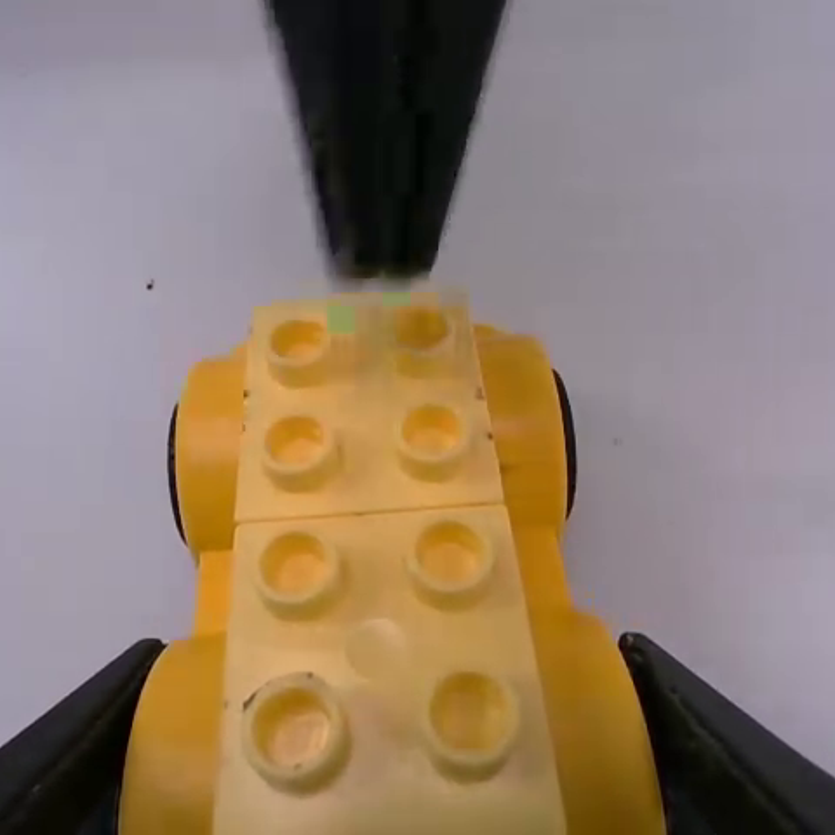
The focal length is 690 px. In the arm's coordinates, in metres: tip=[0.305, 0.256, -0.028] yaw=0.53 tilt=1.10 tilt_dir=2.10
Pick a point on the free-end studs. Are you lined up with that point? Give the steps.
Free-end studs: pixel (300, 446)
Spot straight below the gripper: (389, 675)
Gap right in the picture ≈ -0.010 m
Gap up in the picture ≈ 0.019 m
Picture right, in the arm's axes = (cos(yaw), sin(yaw)) = (cos(0.53), sin(0.53)) = (0.863, 0.506)
Picture up, in the arm's axes = (-sin(yaw), cos(yaw)) = (-0.506, 0.863)
Move = gap right × picture right + gap up × picture up = -0.010 × (0.863, 0.506) + 0.019 × (-0.506, 0.863) = (-0.018, 0.011) m
Target = tip + move = (0.305, 0.256) + (-0.018, 0.011) = (0.287, 0.267) m
Length of the move = √((-0.018)² + 0.011²) = 0.021 m
Lined up (within 0.02 m)? 0.021 ≥ 0.02, so no
